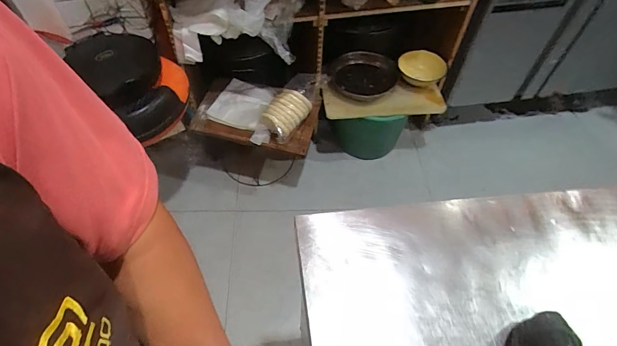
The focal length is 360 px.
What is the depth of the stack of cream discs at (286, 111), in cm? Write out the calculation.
Opposite edges: (303, 94), (268, 130)
Real size: about 17.1 cm
Size in the image = sqrt((303 - 268)^2 + (130 - 94)^2) = 50 px
Distance from the camera = focal length * real size / size in the image = 360 * 17.1 / 50 = 123.1 cm
